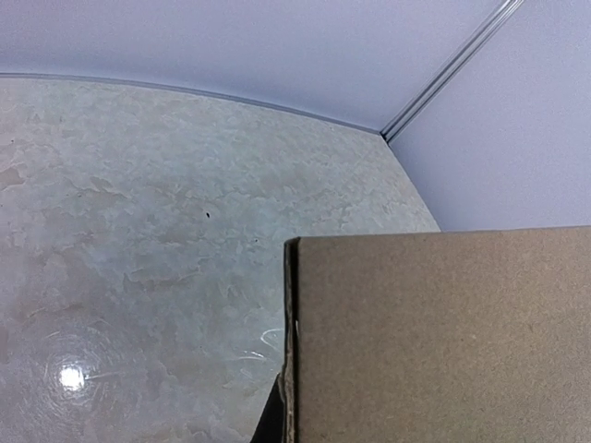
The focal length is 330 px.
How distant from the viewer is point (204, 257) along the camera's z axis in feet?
1.124

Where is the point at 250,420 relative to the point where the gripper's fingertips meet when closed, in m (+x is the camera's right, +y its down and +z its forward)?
(-0.044, 0.134, 0.170)

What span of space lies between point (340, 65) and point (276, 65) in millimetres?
139

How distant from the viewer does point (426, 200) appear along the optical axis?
803mm

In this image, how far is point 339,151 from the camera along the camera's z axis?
63.8cm

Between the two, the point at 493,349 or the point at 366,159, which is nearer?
the point at 493,349

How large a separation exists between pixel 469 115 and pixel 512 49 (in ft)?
0.685

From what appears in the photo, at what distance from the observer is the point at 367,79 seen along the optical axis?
2.201 feet

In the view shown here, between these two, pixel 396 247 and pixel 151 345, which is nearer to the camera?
pixel 396 247

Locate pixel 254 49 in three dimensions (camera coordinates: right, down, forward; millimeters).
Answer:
(-73, -300, 509)

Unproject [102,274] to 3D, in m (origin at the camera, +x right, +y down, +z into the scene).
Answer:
(-0.183, 0.049, 0.269)

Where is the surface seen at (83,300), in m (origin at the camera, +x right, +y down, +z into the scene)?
(-0.191, 0.070, 0.244)

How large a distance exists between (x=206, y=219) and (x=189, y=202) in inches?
1.13

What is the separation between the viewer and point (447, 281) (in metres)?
0.062

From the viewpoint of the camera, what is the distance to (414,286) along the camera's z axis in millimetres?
63

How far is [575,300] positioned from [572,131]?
70.7cm

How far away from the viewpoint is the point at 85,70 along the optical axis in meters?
0.403

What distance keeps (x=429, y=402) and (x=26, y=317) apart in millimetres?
301

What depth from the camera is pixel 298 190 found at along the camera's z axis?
0.496m

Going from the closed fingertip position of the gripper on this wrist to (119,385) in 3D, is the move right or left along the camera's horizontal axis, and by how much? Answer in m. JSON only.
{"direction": "left", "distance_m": 0.149}

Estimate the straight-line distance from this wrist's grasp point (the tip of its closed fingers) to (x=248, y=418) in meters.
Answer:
0.220

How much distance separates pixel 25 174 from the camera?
0.266 m

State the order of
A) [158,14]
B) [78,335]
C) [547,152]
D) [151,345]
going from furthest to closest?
[547,152] > [158,14] > [151,345] > [78,335]

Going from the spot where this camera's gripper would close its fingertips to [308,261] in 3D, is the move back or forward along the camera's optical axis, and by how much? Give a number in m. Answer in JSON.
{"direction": "back", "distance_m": 0.027}

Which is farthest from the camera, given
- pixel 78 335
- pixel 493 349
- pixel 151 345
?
pixel 151 345

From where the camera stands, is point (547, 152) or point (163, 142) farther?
point (547, 152)

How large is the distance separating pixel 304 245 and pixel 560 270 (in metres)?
0.063
